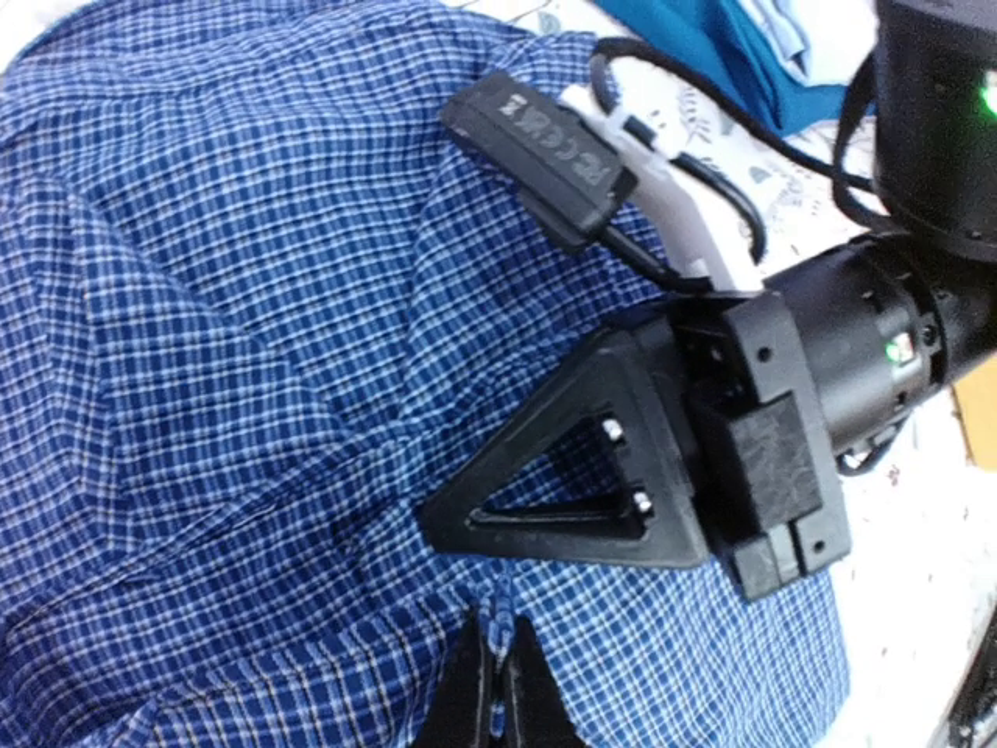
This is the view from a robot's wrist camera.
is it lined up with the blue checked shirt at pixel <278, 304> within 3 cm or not no
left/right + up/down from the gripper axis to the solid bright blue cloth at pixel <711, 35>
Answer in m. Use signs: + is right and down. 0.122, -0.152
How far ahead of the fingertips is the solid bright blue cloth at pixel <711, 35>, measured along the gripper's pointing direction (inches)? 9.4
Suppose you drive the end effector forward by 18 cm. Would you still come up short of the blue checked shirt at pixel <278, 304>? no
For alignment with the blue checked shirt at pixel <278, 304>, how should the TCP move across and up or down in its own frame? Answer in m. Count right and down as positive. -0.065, -0.040
